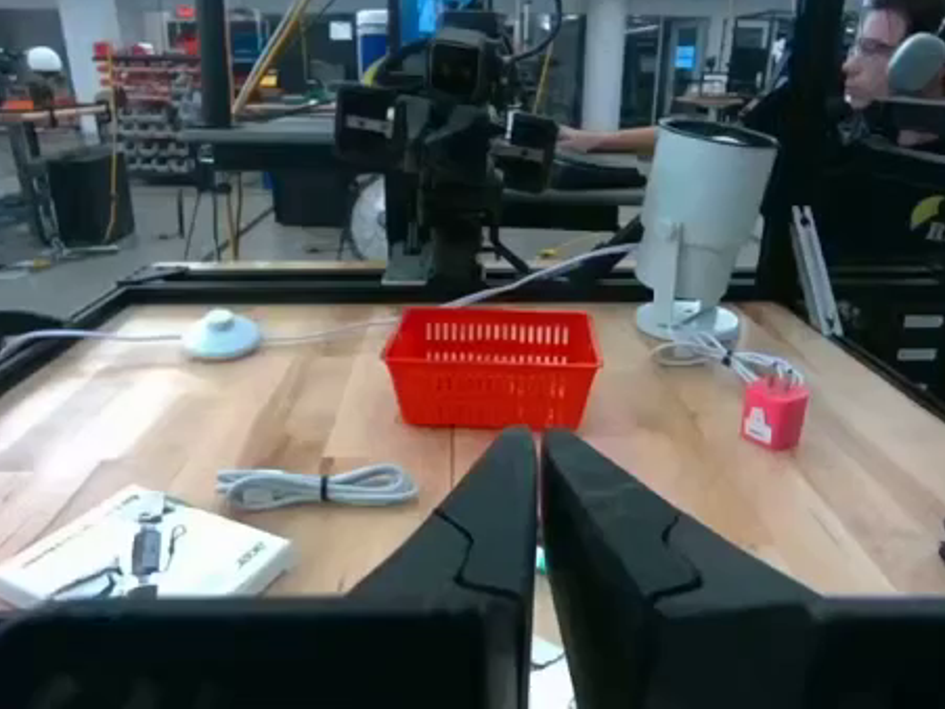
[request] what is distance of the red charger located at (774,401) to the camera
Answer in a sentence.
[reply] Looking through the camera, the red charger located at (774,401) is about 48 centimeters away.
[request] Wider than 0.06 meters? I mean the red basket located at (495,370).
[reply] Yep.
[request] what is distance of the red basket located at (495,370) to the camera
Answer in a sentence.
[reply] From where the picture was taken, the red basket located at (495,370) is about 49 centimeters away.
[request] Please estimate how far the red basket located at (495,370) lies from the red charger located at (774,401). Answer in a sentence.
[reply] From the red basket located at (495,370) to the red charger located at (774,401) it is 20 centimeters.
